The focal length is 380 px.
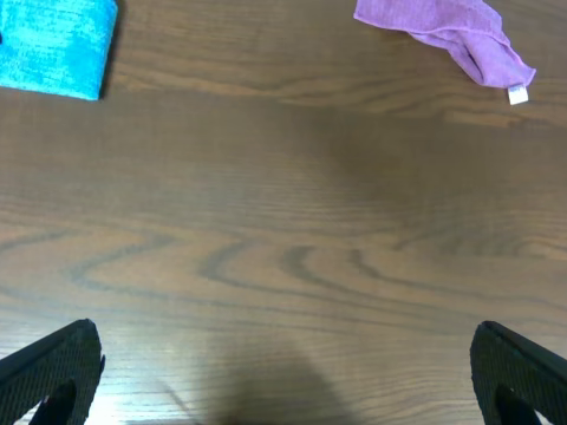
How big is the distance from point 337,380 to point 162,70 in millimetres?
415

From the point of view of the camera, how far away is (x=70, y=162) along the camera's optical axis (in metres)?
0.422

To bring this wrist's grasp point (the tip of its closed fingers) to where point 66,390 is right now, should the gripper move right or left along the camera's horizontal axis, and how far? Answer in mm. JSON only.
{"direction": "left", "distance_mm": 47}

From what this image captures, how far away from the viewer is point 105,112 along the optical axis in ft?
1.444

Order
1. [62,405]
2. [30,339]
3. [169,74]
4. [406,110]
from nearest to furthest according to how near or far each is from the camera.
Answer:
[62,405] → [30,339] → [169,74] → [406,110]

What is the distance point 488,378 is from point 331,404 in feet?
1.210

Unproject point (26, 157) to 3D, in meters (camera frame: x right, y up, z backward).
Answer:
(-0.283, 0.061, -0.416)

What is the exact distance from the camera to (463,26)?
0.490 meters

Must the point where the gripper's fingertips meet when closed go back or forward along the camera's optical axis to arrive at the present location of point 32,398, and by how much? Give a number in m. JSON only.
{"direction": "back", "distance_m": 0.023}

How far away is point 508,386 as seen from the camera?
8.0cm

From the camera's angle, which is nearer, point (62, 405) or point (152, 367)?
point (62, 405)

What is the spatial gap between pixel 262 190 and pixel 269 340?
16.9 cm

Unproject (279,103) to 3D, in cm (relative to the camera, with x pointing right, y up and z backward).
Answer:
(-0.5, 13.7, -47.8)

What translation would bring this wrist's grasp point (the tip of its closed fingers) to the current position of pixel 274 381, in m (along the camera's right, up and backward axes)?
(-0.009, -0.147, -0.316)

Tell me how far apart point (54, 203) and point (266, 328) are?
26.7 cm

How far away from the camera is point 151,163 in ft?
1.433

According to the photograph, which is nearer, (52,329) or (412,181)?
(52,329)

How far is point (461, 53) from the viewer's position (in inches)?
20.46

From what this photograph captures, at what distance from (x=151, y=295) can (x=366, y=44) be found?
0.420 m

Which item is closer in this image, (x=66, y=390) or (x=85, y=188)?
(x=66, y=390)

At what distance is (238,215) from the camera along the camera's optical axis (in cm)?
44.1

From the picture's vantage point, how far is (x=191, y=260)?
422mm

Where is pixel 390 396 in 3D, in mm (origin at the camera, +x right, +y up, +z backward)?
(119, -205, -427)

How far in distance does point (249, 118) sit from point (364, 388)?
1.114 ft

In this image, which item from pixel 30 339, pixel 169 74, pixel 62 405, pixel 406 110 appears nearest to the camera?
pixel 62 405

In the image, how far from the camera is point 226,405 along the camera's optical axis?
1.307 ft

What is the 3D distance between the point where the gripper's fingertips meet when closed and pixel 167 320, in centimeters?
34.4
